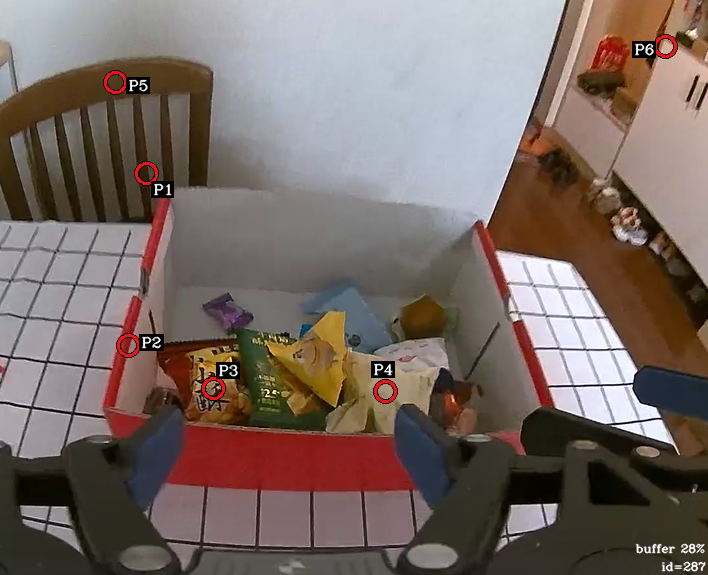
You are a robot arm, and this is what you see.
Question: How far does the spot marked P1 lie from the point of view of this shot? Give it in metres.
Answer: ~0.942 metres.

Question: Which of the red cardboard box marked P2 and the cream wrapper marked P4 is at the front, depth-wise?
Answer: The red cardboard box.

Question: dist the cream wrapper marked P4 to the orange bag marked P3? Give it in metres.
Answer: ~0.114 metres.

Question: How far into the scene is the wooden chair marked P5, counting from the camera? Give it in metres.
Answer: ~0.768 metres.

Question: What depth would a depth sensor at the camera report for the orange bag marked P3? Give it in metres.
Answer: ~0.307 metres.

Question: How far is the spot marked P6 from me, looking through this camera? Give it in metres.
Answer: ~1.808 metres.

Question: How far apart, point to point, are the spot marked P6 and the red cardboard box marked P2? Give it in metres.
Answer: ~2.576 metres.

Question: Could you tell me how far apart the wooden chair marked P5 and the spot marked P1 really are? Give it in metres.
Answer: ~0.225 metres.

